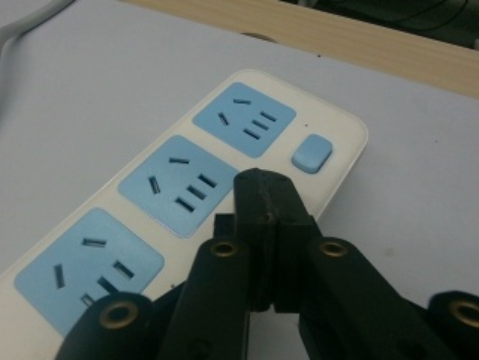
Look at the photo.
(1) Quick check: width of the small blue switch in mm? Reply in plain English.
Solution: The small blue switch is roughly 11 mm across.
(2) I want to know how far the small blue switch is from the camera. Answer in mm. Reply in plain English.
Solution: The z-distance from the camera to the small blue switch is 129 mm.
